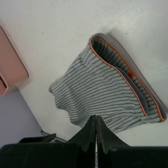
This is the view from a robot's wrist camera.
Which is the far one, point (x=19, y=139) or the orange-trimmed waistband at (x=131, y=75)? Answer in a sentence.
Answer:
Point (x=19, y=139) is deeper.
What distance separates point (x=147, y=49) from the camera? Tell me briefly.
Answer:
Somewhere near 17.3 centimetres.
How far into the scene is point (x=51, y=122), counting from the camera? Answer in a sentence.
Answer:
That's 67.3 centimetres.
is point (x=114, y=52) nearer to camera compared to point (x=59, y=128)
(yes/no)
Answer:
yes
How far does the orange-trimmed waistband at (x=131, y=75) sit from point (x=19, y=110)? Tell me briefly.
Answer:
Somewhere around 74.6 centimetres.
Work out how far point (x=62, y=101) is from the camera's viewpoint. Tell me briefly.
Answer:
Estimated at 37.6 centimetres.
